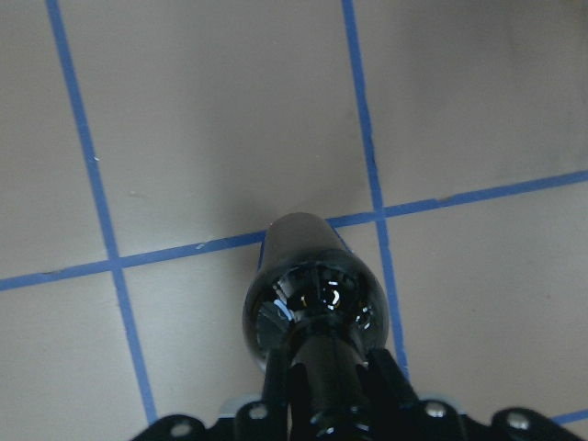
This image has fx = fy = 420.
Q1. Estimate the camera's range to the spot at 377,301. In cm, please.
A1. Approx. 20.6 cm.

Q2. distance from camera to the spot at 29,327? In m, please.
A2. Approx. 0.382 m.

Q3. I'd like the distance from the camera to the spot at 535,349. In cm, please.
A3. Approx. 42.0 cm.

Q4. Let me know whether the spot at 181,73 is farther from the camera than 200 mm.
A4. Yes.

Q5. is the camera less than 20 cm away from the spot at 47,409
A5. No.

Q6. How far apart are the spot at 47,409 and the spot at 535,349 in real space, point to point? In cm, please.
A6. Approx. 47.1 cm.

